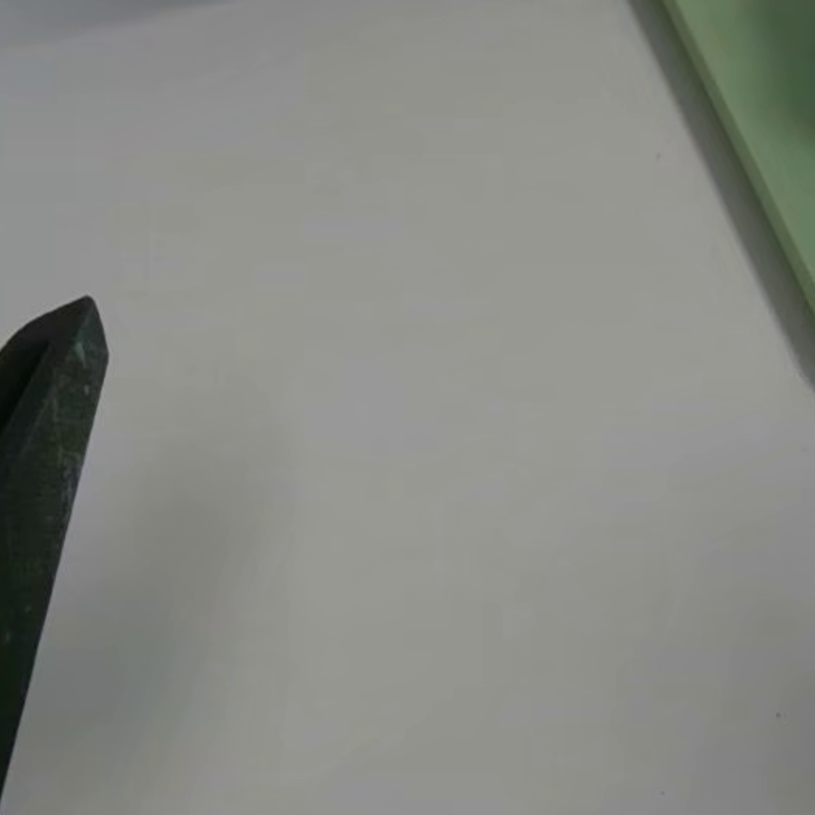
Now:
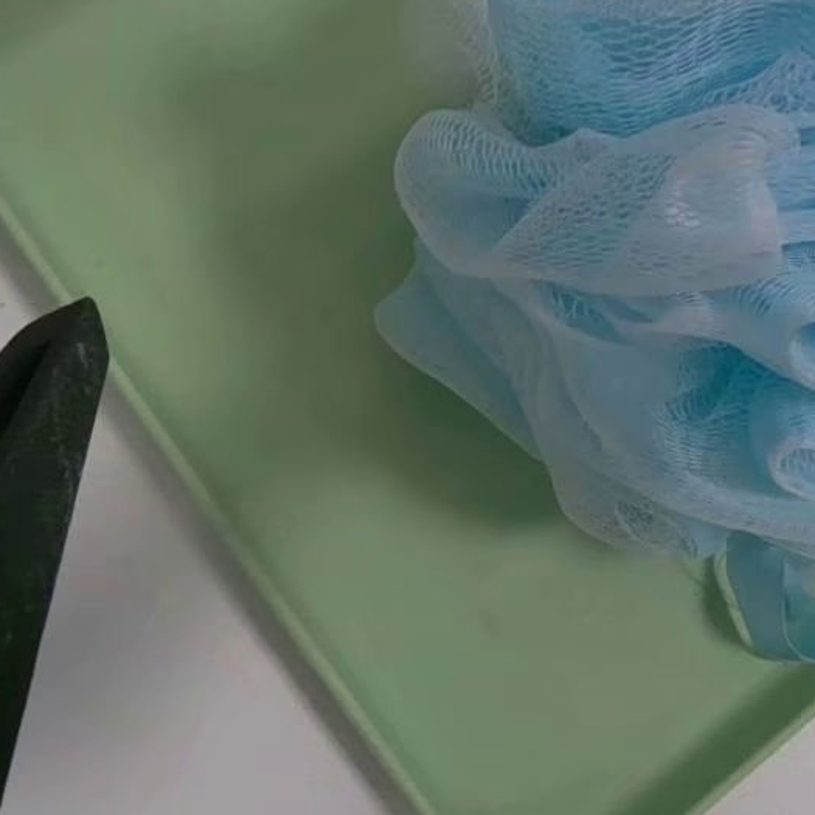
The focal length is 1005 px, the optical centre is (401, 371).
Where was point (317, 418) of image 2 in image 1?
[800, 110]
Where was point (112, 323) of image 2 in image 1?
[683, 26]
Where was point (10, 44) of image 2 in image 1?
out of view
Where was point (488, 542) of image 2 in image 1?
out of view
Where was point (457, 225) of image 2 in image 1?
out of view
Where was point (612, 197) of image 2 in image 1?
out of view
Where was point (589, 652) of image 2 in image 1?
out of view
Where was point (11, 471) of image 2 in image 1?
on the gripper
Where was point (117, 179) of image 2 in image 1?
out of view
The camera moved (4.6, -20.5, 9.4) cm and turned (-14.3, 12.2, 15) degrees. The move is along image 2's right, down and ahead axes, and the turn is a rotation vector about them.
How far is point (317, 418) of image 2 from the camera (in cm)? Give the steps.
In image 1: (800, 110)
Lens distortion: small
Corrected for the turn = (800, 110) rotated by (14.3, -12.2, -15) degrees = (482, -233)
Disparity in y = -233 - 418 = -651 px
Pixels from centre = -233 - 371 = -604 px
Depth = (focal length · move down - pixels from centre · move ahead) / disparity = (1005 · (-20.5) - (-604) · 9.4) / (-651) = (-20602.5 - (-5677.6)) / (-651) = -14924.9 / (-651) = 22.9 cm
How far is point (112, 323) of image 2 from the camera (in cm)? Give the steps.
In image 1: (683, 26)
Lens distortion: small
Corrected for the turn = (683, 26) rotated by (14.3, -12.2, -15) degrees = (343, -313)
Disparity in y = -313 - 323 = -636 px
Pixels from centre = -313 - 371 = -684 px
Depth = (focal length · move down - pixels from centre · move ahead) / disparity = (1005 · (-20.5) - (-684) · 9.4) / (-636) = (-20602.5 - (-6429.6)) / (-636) = -14172.9 / (-636) = 22.3 cm
